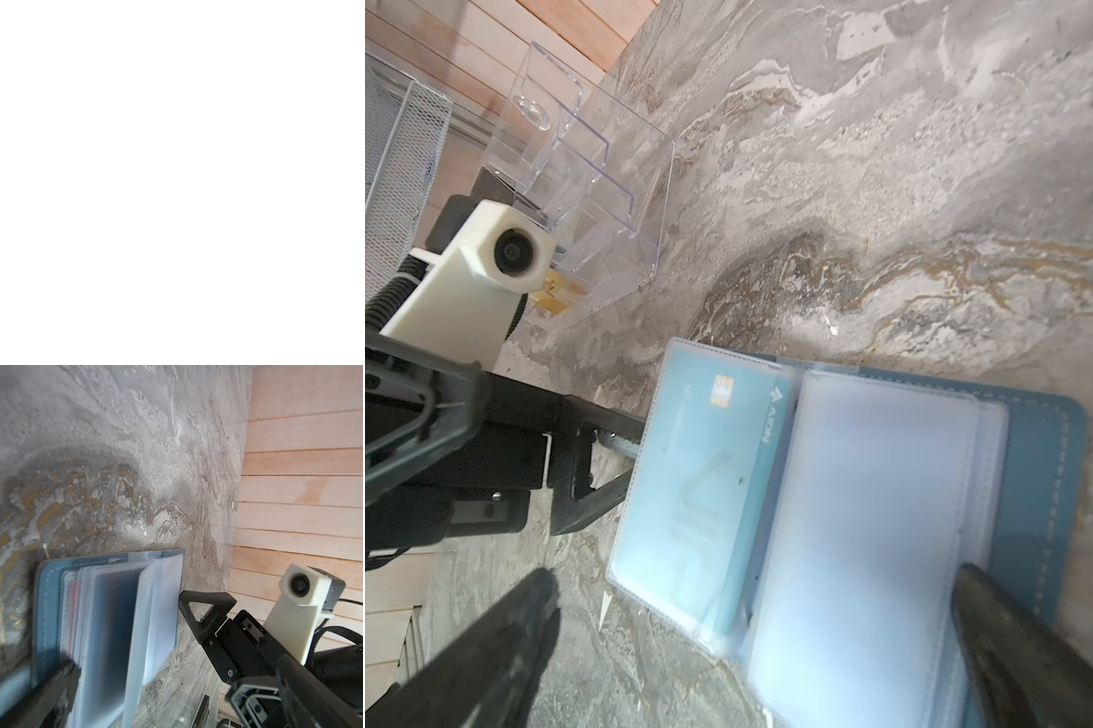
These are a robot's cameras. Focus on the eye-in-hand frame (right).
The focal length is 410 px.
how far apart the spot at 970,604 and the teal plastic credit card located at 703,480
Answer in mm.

About 97 mm.

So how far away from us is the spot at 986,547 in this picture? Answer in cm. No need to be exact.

About 9 cm.

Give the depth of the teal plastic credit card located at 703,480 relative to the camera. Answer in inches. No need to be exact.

About 6 in.

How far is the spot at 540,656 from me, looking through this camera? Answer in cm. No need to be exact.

About 9 cm.

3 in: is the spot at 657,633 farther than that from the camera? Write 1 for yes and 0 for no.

1

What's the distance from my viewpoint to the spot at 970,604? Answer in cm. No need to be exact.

About 9 cm.

